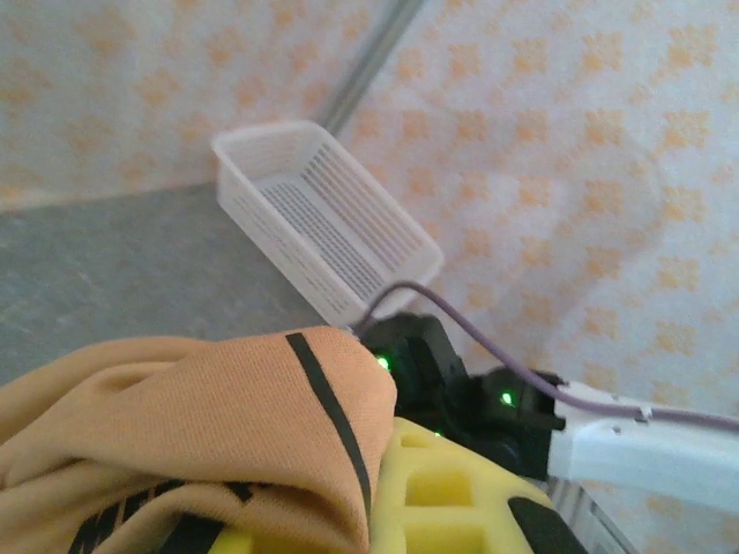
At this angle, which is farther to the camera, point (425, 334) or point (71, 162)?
point (71, 162)

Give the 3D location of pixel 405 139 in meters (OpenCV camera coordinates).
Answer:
(0.071, -0.234, 0.762)

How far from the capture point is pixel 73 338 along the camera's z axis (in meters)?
0.463

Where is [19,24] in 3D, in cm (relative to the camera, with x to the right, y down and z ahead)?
(-28.9, -21.2, 37.8)

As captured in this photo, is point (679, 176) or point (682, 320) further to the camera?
point (682, 320)

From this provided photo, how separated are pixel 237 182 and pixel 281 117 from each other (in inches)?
7.22

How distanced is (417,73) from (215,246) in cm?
41.4

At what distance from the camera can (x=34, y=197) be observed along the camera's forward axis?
1.718ft

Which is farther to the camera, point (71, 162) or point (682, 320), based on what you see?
point (682, 320)

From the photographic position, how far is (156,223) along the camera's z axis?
2.001ft

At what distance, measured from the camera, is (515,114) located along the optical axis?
655mm

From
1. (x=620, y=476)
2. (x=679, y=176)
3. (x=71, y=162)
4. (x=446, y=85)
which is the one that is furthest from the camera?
(x=446, y=85)

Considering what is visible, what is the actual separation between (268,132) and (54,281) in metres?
0.365

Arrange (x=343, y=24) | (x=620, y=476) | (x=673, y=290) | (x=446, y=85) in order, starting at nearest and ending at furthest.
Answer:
(x=620, y=476), (x=673, y=290), (x=343, y=24), (x=446, y=85)

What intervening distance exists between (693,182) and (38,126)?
75.0 cm

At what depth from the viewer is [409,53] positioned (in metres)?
0.715

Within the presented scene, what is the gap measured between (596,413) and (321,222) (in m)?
0.568

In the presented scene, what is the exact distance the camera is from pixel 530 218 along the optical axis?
688 mm

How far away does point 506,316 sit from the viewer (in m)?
0.759

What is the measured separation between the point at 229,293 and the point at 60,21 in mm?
337

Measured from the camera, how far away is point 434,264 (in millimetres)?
735

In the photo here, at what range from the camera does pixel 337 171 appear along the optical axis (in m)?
0.808

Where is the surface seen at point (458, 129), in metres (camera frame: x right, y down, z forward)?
(0.149, -0.232, 0.708)
